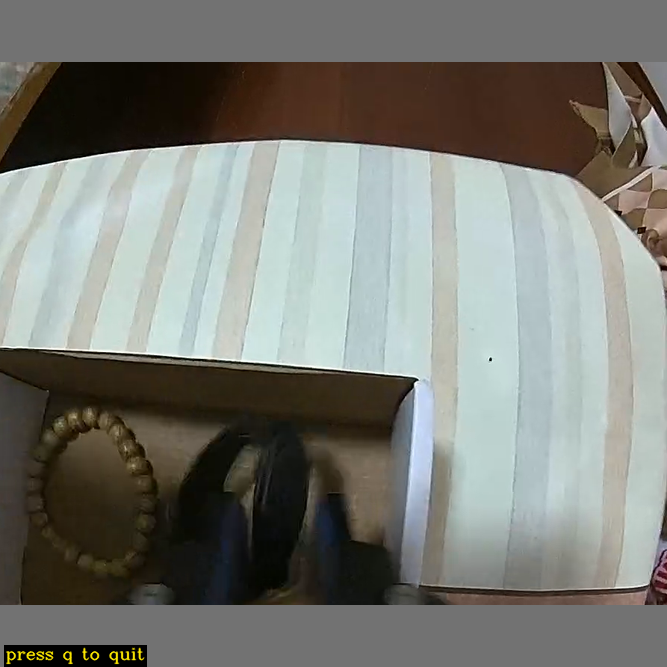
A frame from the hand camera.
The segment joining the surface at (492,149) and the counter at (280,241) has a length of 0.756 meters.
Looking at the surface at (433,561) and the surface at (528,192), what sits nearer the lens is the surface at (433,561).
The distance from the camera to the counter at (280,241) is 0.224 meters.
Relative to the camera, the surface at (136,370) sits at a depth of 0.141 meters.
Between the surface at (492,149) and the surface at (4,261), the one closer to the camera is the surface at (4,261).
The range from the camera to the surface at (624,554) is 0.160 meters.
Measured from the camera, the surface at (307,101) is 0.880 meters away.
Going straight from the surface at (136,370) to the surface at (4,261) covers 0.184 meters.
